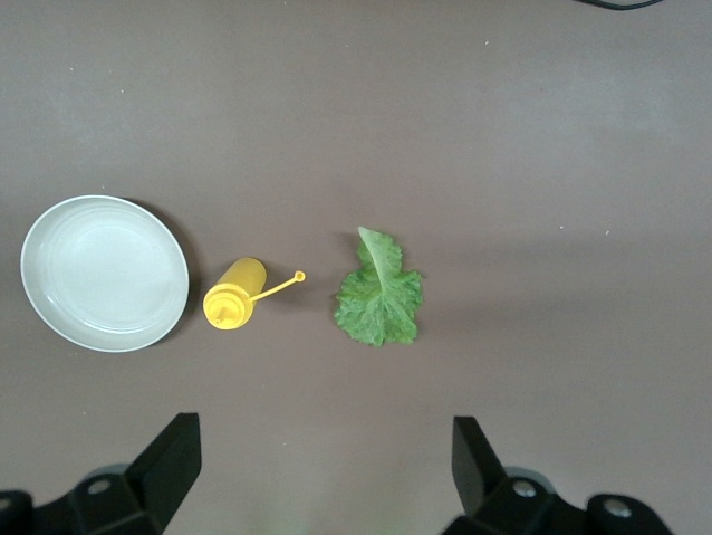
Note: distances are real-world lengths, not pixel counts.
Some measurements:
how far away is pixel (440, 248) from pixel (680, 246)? 13.1 inches
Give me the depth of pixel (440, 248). 22.2 inches
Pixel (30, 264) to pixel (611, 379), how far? 31.1 inches
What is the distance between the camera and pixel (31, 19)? 18.9 inches
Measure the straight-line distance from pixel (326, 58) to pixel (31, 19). 12.9 inches
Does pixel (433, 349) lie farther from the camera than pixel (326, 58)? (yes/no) Yes
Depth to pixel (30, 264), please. 20.5 inches
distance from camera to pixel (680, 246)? 22.8 inches
